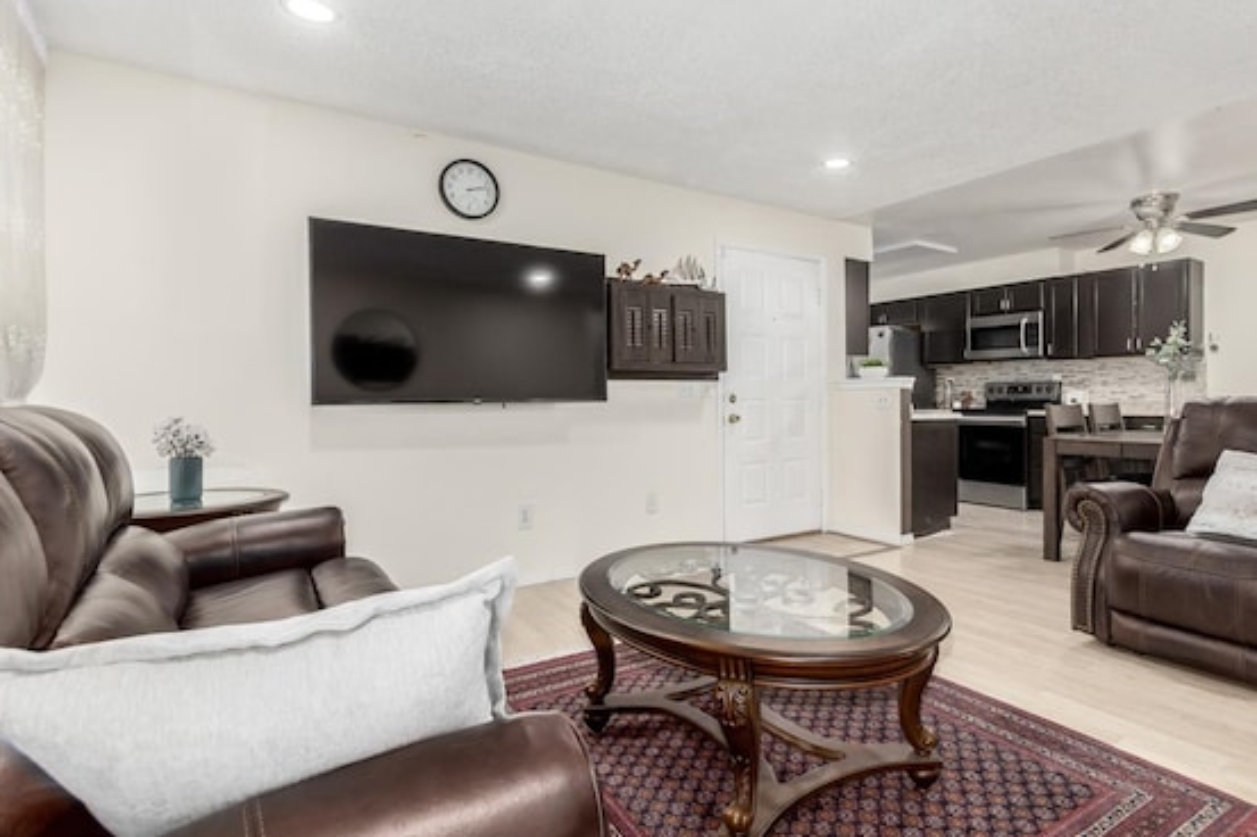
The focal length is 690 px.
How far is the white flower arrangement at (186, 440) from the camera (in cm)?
253.3
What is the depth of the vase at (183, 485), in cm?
249.6
